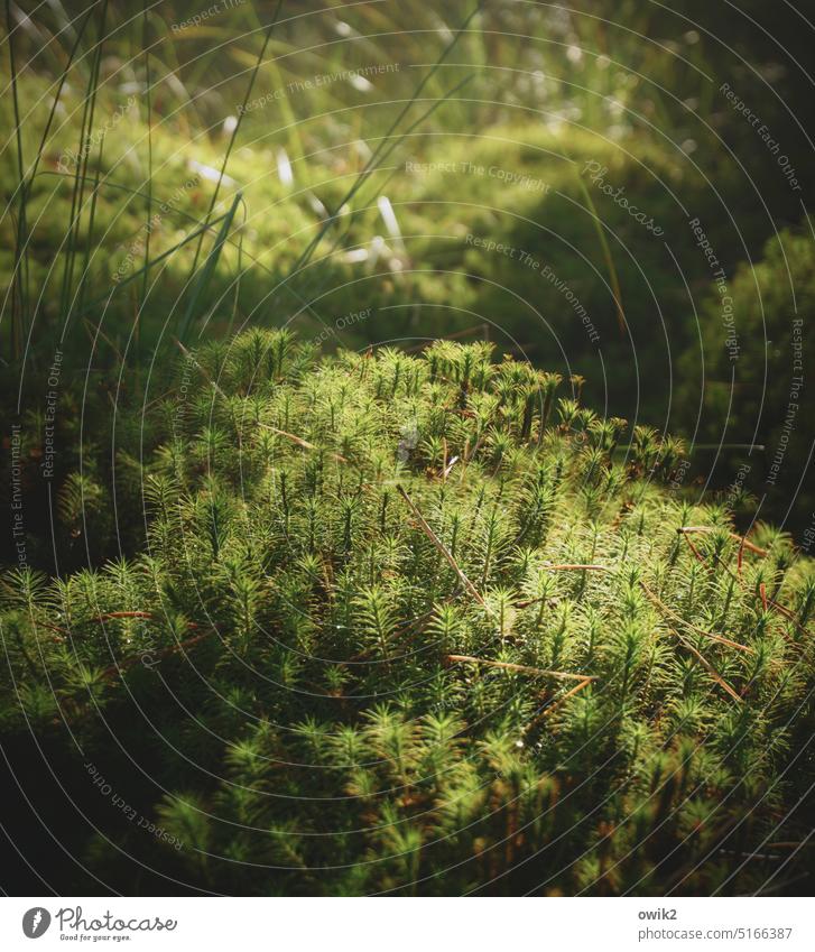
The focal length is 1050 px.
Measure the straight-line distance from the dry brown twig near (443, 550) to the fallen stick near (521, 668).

0.050 meters.

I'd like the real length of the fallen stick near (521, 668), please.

0.050 meters.

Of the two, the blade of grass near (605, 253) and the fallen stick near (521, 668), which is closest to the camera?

The fallen stick.

